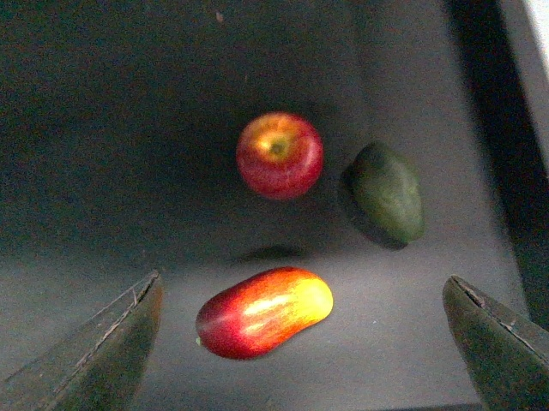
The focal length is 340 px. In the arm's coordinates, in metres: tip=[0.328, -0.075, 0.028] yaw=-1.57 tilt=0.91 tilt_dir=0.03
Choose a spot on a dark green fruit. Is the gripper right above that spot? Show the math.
Dark green fruit: at (385, 193)
Where the gripper would land: (288, 325)
Offset right in the picture ≈ 0.086 m
Offset up in the picture ≈ 0.113 m
Picture right, in the arm's axes = (cos(yaw), sin(yaw)) = (cos(-1.57), sin(-1.57)) = (0.001, -1.000)
Picture up, in the arm's axes = (-sin(yaw), cos(yaw)) = (1.000, 0.001)
Move = offset right * picture right + offset up * picture up = 0.086 * (0.001, -1.000) + 0.113 * (1.000, 0.001) = (0.113, -0.086) m
New position = tip + move = (0.328, -0.075) + (0.113, -0.086) = (0.441, -0.161) m
Length of the move = sqrt(0.113^2 + (-0.086)^2) = 0.142 m
Lined up (within 0.02 m)? 0.142 >= 0.02, so no
